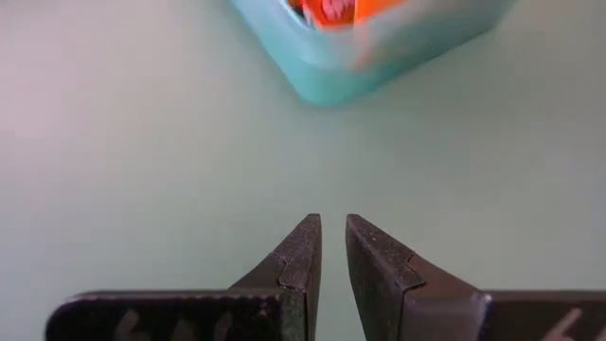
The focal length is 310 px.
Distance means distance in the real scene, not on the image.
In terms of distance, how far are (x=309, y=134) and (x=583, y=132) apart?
0.568ft

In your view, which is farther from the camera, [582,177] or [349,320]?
[582,177]

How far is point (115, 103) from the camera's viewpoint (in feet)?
0.620

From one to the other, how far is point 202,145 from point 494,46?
212 millimetres

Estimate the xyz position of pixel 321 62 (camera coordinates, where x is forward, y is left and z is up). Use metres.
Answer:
(0.151, -0.008, 0.054)

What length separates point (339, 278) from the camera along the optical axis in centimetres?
15.4

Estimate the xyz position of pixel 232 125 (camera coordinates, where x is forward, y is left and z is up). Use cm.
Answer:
(18.5, 4.4, 2.9)

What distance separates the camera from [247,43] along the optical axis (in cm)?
21.0

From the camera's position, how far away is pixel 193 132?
0.599 feet

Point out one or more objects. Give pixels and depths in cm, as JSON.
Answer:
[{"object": "teal tray", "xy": [379, 66], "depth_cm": 18.2}]

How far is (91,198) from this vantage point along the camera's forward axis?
16.6 centimetres

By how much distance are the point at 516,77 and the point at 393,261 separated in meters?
0.203

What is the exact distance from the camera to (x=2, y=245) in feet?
0.508

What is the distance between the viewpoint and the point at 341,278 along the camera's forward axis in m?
0.154

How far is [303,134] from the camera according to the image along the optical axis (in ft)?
0.605

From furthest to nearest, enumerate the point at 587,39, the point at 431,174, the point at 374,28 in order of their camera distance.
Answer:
the point at 587,39
the point at 431,174
the point at 374,28

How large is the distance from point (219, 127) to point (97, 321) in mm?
158

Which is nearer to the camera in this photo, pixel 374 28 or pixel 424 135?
pixel 374 28
